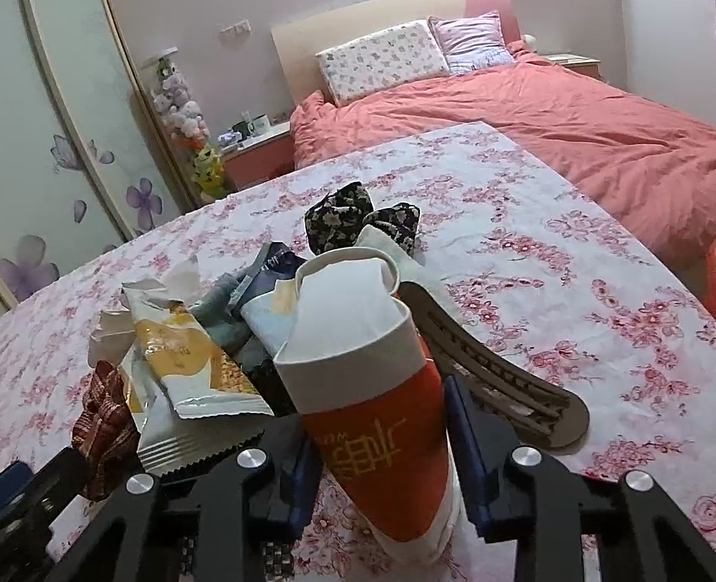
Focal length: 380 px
hey which is further back, the spot at pixel (252,412) or the spot at pixel (332,350)
A: the spot at pixel (252,412) B: the spot at pixel (332,350)

A

Guess how far the spot at pixel (675,497) is from the lens.
A: 18.1 centimetres B: 68.7 centimetres C: 35.2 centimetres D: 9.3 centimetres

D

Which is more close to camera, the spot at pixel (641,58) or the spot at pixel (123,436)?
A: the spot at pixel (641,58) B: the spot at pixel (123,436)

B

Tell me the distance from the viewpoint to the spot at pixel (289,136).
A: 188.9 centimetres B: 117.3 centimetres

A

What is the distance between the spot at pixel (289,136) and the spot at pixel (568,43), measured point to point?
A: 128.0 centimetres B: 207.4 centimetres C: 336.0 centimetres

B

Please tell me the depth of the spot at pixel (568,43) as seen from the camera.
A: 200.8 centimetres B: 886.3 centimetres C: 421.9 centimetres D: 95.6 centimetres

A

From the spot at pixel (252,412), how far is the spot at pixel (123,436)?
A: 8.1 centimetres B: 4.0 centimetres

A

